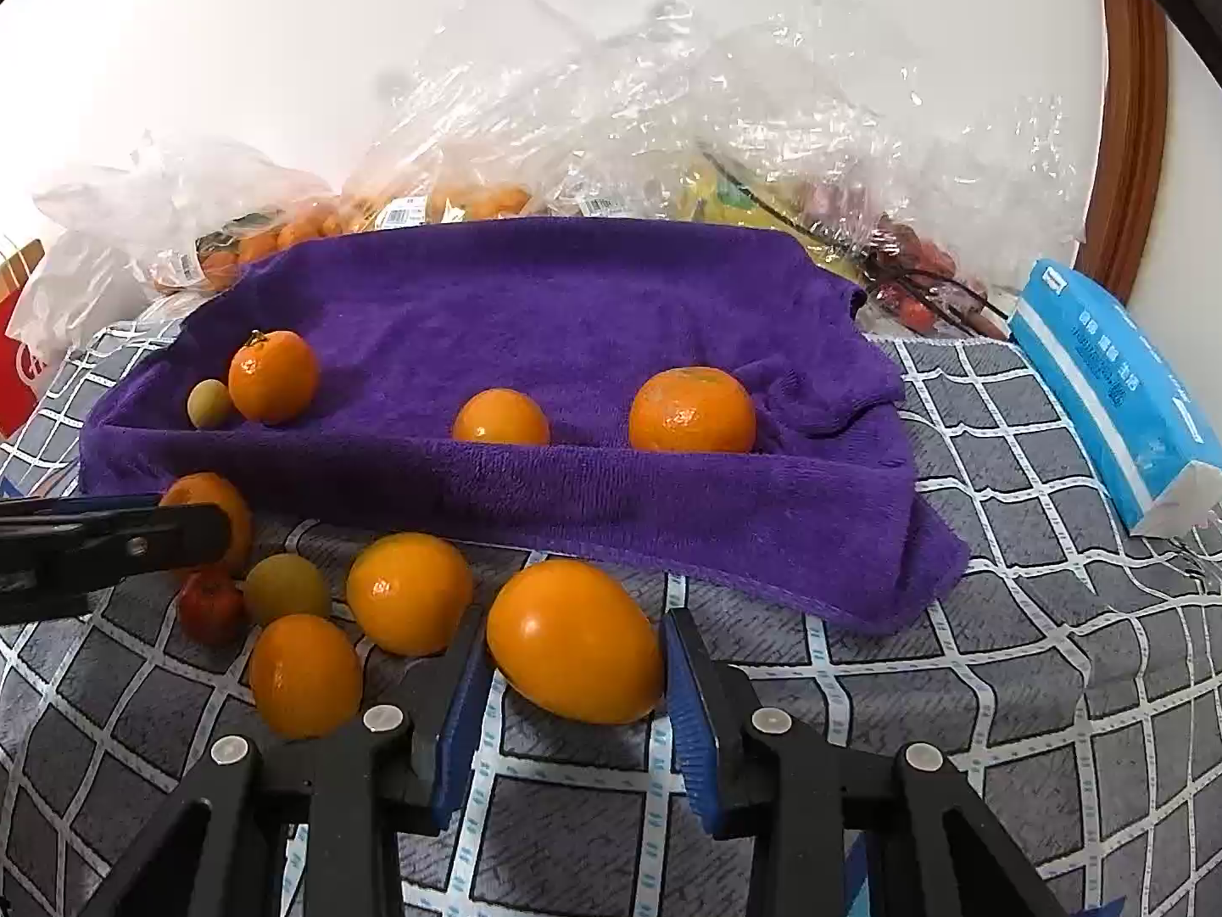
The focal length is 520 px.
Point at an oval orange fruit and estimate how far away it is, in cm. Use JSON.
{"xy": [573, 640], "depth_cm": 9.9}
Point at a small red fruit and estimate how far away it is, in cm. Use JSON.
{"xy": [210, 607], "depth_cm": 12.9}
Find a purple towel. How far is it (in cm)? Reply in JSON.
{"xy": [567, 308], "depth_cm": 26.5}
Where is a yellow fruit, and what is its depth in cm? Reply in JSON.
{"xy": [285, 587], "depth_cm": 13.2}
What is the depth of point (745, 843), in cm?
9.6
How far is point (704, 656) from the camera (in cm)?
9.5
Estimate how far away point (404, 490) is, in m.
0.153
